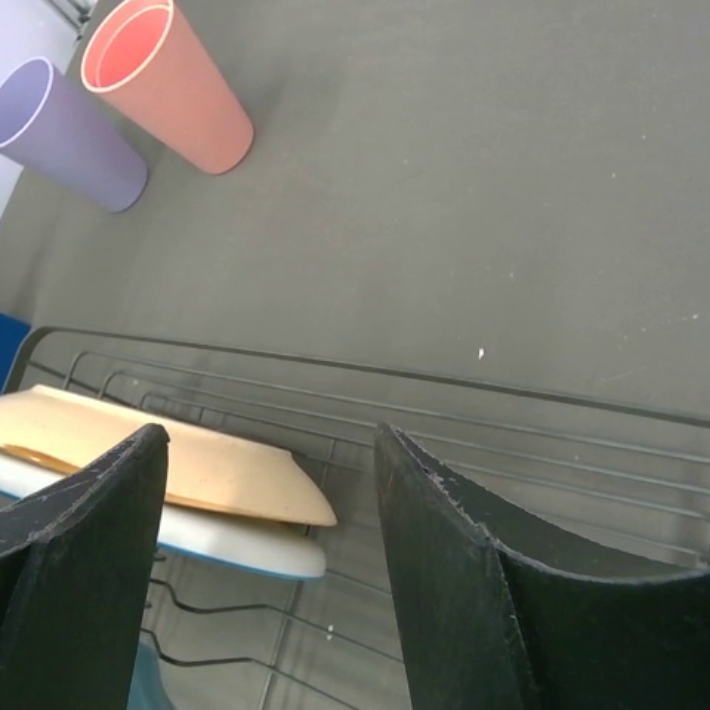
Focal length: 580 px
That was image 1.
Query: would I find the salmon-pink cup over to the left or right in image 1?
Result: Left.
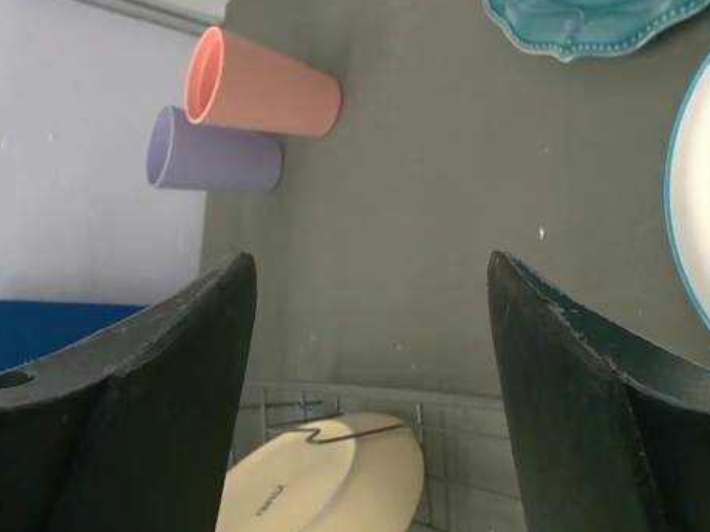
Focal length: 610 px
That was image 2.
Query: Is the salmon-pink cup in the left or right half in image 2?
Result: Left.
